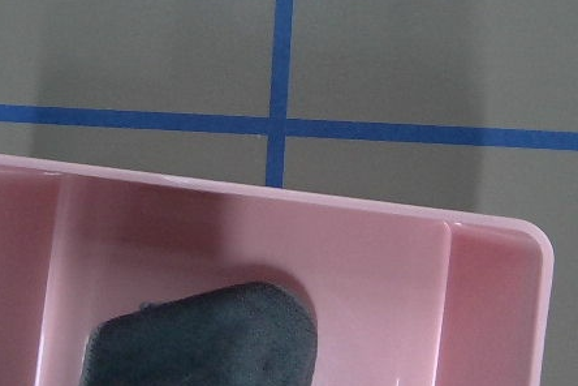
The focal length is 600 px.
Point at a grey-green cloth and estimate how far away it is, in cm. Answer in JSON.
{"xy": [208, 368], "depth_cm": 29.7}
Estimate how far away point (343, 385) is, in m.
0.333
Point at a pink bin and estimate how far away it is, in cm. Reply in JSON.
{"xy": [428, 299], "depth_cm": 33.1}
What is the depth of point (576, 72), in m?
0.332
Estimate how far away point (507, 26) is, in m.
0.335
